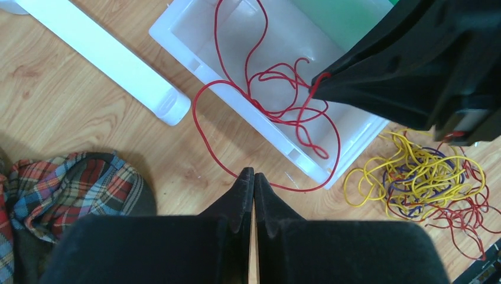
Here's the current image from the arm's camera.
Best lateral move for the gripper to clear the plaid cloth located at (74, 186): right.
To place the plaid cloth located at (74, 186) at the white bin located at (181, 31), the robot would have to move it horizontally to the right in the image.
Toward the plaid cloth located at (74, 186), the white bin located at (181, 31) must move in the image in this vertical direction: down.
